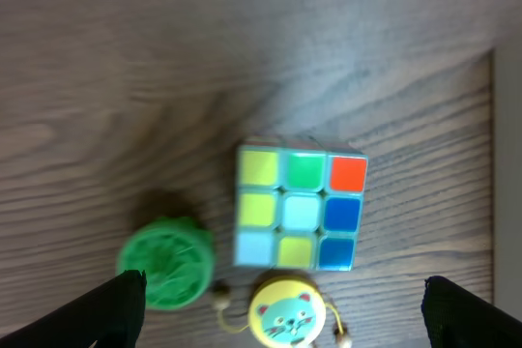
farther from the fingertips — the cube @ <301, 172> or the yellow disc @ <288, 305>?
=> the yellow disc
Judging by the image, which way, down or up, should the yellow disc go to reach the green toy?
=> up
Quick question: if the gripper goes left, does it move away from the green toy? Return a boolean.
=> false
